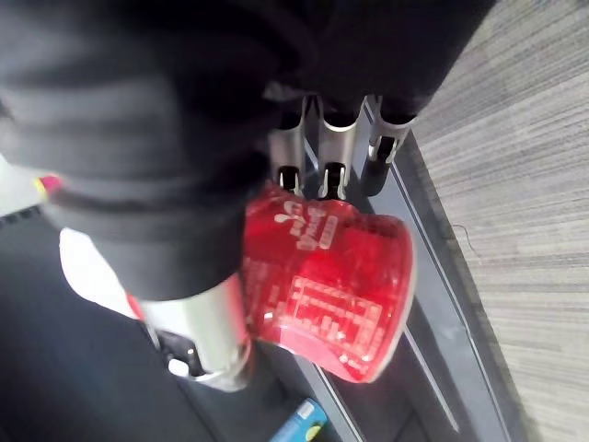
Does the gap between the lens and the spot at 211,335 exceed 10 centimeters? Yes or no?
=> no
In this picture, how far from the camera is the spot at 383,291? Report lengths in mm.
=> 84 millimeters
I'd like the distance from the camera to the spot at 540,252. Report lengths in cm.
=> 59.3 centimeters
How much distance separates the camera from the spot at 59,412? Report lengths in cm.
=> 51.1 centimeters
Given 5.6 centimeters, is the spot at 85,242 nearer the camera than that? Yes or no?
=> no
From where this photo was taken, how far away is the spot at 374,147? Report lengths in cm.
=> 13.6 centimeters
